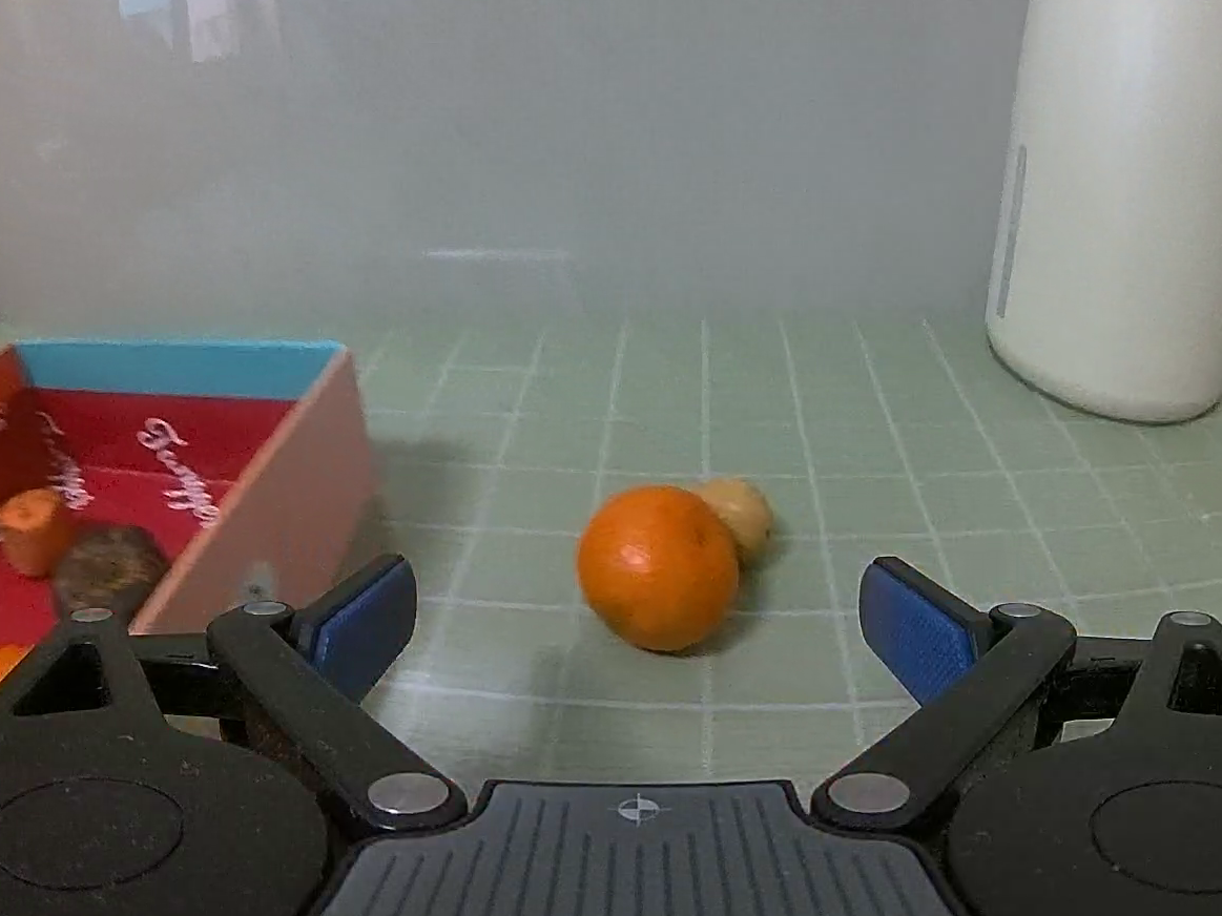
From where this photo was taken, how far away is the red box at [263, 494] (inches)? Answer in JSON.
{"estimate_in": 6.8}
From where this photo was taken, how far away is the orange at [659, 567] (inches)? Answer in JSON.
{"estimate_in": 7.1}
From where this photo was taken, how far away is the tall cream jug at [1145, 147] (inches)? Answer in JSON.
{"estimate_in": 9.4}
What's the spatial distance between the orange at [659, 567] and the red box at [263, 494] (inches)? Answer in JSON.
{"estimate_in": 3.8}
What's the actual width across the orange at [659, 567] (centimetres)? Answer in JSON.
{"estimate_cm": 4.2}
